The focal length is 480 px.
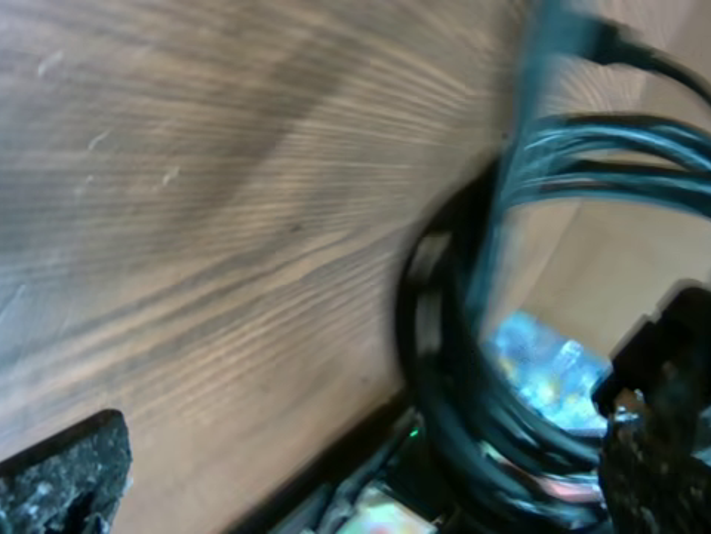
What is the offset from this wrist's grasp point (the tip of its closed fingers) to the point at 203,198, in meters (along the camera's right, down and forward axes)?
(-0.046, -0.054, 0.044)

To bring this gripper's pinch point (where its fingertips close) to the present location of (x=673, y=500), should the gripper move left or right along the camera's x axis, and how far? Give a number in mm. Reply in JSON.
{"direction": "right", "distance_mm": 47}

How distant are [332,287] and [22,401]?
0.134m

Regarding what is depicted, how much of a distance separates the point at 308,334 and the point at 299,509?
157 mm

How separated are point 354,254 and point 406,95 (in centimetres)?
7.8

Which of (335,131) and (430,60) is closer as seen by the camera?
(335,131)

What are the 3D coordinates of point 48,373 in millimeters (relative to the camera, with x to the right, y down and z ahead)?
(-81, 28, 129)

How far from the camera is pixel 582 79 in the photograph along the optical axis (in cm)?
40.7

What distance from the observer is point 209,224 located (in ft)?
0.482

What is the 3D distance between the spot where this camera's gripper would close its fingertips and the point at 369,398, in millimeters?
301

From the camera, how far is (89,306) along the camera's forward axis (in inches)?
5.04

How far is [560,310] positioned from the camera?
34.75 inches

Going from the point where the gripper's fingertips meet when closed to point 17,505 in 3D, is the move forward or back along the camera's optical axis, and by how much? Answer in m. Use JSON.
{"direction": "back", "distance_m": 0.028}

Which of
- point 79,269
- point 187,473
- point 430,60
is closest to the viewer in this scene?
point 79,269

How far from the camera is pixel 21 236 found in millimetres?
105

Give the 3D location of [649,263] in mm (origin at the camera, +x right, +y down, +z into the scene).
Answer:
(490, -6, 780)

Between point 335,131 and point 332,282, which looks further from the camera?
point 332,282

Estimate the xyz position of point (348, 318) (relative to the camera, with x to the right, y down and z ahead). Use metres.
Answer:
(-0.003, 0.028, 0.270)

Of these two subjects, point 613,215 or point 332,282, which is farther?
point 613,215

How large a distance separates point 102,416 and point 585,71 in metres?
0.443

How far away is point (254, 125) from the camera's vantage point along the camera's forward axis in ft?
0.460

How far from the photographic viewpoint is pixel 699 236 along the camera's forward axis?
28.81 inches

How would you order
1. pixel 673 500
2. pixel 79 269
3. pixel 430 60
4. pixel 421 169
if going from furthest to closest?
1. pixel 421 169
2. pixel 430 60
3. pixel 79 269
4. pixel 673 500

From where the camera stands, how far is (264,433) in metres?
0.261

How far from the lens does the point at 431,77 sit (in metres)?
0.203

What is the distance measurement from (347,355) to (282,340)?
0.083 m

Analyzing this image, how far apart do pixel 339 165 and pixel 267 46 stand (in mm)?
62
